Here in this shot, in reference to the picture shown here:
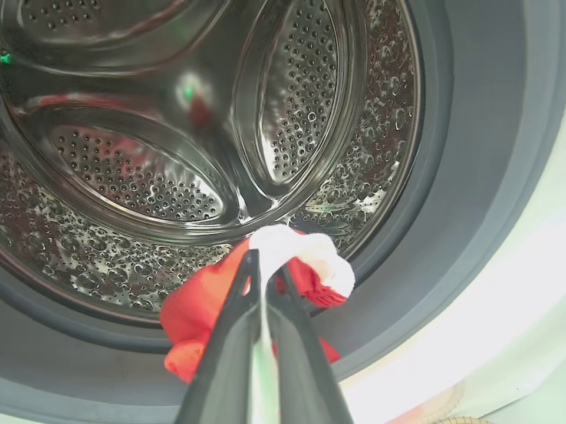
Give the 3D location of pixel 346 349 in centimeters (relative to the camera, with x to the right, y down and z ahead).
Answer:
(4.2, 9.2, 20.0)

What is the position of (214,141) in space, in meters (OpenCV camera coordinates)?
(-0.091, -0.094, 0.379)

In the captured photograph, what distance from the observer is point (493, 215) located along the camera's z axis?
0.145m

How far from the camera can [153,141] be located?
36.2cm

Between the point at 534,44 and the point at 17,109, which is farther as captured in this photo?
the point at 17,109

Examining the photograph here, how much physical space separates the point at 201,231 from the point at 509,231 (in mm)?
375

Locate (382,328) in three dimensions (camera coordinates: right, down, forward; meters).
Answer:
(0.063, 0.075, 0.193)

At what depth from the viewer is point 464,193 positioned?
160 millimetres

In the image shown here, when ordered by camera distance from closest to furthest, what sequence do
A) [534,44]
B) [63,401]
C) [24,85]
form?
[534,44], [63,401], [24,85]

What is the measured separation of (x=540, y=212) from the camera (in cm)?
15.1

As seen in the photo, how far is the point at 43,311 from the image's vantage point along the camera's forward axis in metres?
0.167

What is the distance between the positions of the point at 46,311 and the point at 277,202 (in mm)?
310

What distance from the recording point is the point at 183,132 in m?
0.364

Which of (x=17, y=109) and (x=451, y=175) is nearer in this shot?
(x=451, y=175)

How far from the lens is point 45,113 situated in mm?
296

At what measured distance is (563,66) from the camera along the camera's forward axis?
0.102 metres

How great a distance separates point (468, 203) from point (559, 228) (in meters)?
0.057

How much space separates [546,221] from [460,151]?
0.058 m

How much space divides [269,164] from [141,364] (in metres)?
0.299

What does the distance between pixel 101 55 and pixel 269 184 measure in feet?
0.850

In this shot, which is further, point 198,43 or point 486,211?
point 198,43

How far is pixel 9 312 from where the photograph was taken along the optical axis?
0.144 meters

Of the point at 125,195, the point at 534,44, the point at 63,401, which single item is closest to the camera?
the point at 534,44
